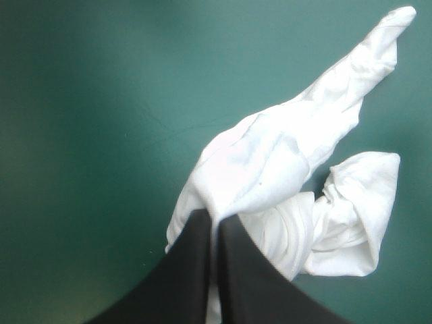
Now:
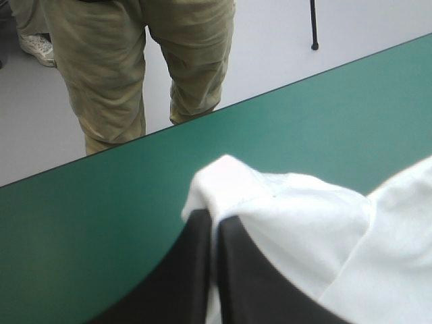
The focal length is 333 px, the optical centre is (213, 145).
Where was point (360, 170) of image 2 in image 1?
out of view
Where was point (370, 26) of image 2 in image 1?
out of view
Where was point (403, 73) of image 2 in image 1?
out of view
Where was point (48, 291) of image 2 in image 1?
[12, 45]
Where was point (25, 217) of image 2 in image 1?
out of view
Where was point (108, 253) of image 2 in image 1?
[56, 18]
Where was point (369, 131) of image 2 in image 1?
out of view
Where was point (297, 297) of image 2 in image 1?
on the gripper
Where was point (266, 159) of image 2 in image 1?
out of view
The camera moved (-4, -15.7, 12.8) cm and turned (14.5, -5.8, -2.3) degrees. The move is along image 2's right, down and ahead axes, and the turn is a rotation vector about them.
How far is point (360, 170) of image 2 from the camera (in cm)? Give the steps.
In image 1: out of view, so can't triangulate
Depth by eye ≈ 35.0 cm
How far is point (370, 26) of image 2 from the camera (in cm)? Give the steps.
In image 1: out of view, so can't triangulate
Depth by eye ≈ 135.6 cm
